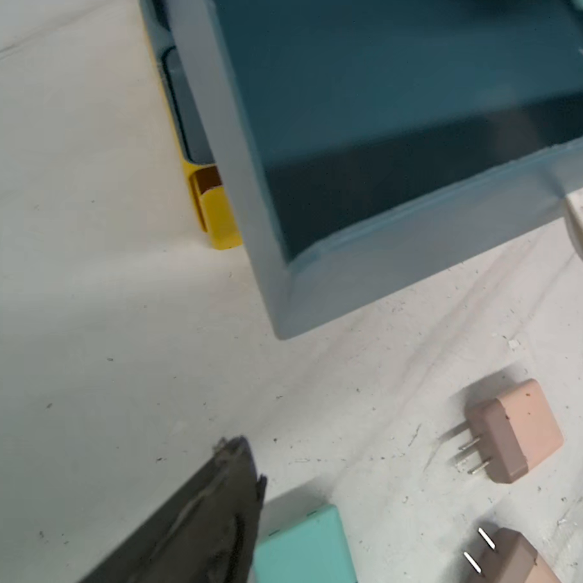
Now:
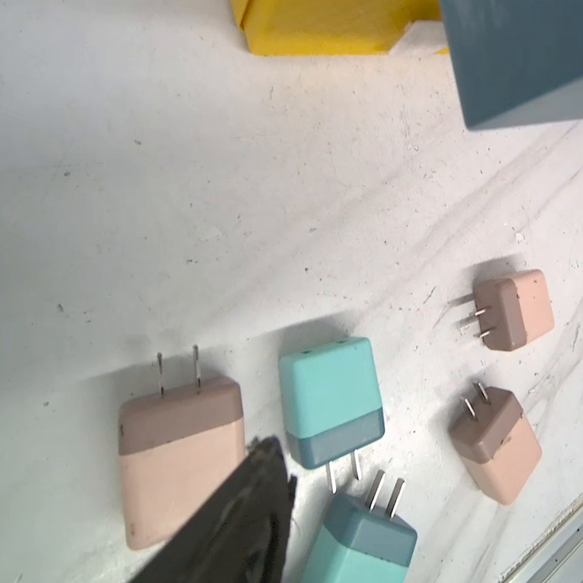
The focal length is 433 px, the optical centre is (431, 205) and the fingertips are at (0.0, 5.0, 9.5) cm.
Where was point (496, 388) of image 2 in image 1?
[506, 530]
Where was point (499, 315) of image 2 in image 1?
[491, 443]
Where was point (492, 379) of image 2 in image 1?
[505, 517]
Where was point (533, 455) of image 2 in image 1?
out of view
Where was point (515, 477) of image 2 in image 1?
out of view
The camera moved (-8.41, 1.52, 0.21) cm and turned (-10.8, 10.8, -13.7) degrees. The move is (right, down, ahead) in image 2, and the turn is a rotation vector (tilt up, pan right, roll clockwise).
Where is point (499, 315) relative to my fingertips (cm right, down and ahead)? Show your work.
Same point in image 1: (491, 443)
Lens distortion: small
Without the rotation = (491, 443) rotated by (10.8, -10.8, 13.7) degrees = (364, 344)
Shift in x = 364 − 499 = -135 px
Pixels from centre = 364 − 431 = -67 px
Depth = (focal length × move right − pixels from centre × move ahead) ÷ shift = (433 × (-8.41) − (-67) × 0.21) ÷ (-135) = (-3641.53 − (-14.07)) ÷ (-135) = -3627.46 ÷ (-135) = 26.9 cm
Right of the camera ≈ 4.3 cm
Down from the camera ≈ 6.4 cm
From the fingertips = (right, down, depth) − fingertips = (4.3, 6.4, 26.9) − (0.0, 5.0, 9.5) = (4.3, 1.4, 17.4) cm
Between the fingers? no
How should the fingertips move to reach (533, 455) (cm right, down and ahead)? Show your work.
Same point in image 1: out of view, so can't triangulate
Estimated depth ≈ 26.9 cm
Right of the camera ≈ 6.3 cm
Down from the camera ≈ 14.5 cm
From the fingertips = (right, down, depth) − fingertips = (6.3, 14.5, 26.9) − (0.0, 5.0, 9.5) = (6.3, 9.5, 17.4) cm
Between the fingers? no
